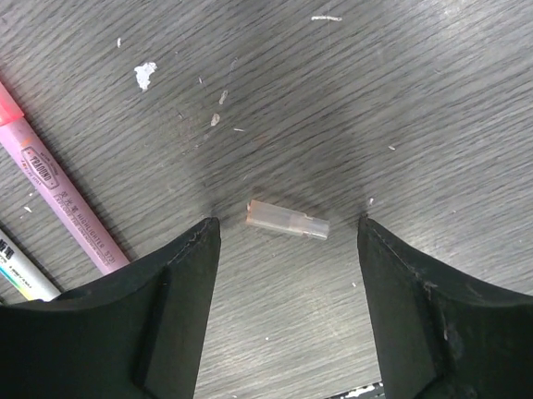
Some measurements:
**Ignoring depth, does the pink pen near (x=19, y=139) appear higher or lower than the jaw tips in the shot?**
The pink pen near (x=19, y=139) is higher in the shot.

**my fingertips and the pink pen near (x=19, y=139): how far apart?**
Around 10.3 centimetres to the pink pen.

